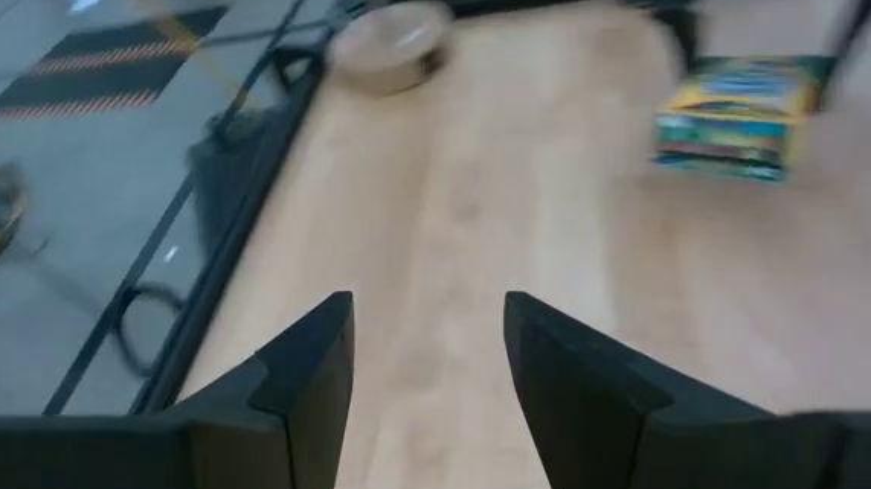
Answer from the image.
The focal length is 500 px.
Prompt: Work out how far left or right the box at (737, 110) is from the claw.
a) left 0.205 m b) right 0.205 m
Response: b

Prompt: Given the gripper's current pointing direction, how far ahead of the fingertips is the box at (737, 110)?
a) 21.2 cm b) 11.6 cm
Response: a

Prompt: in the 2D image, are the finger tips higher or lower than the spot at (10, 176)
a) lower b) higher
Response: a

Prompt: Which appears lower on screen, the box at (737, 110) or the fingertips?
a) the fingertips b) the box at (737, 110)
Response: a

